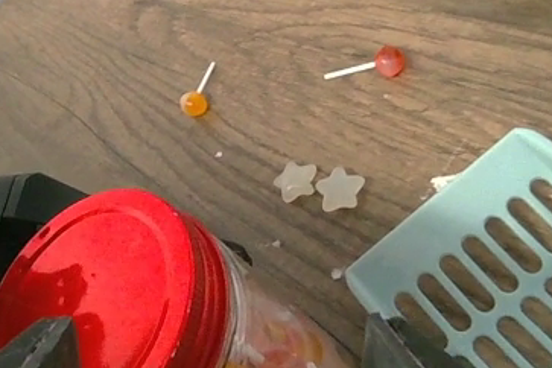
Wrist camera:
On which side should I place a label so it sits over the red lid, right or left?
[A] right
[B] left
B
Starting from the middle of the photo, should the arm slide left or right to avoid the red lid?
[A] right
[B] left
A
